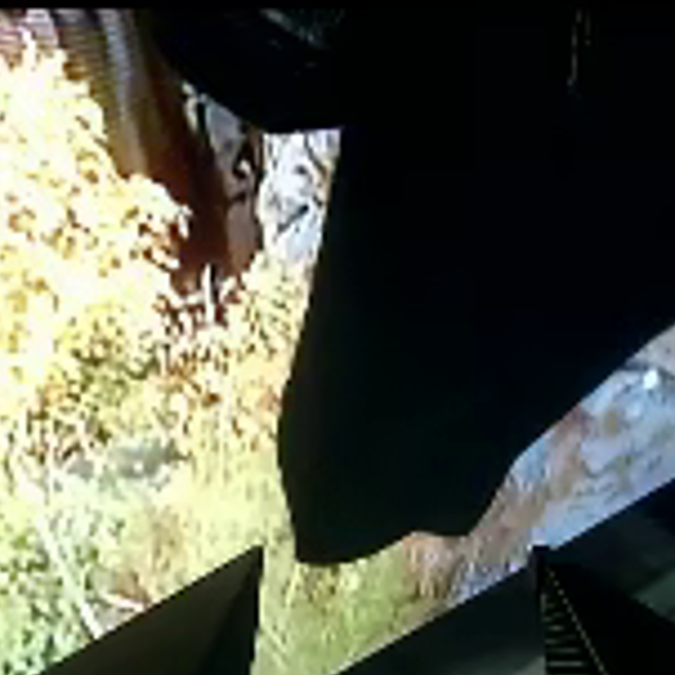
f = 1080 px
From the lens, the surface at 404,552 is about 27.8 cm away.
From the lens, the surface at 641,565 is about 33.6 cm away.
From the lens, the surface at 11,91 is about 20.7 cm away.
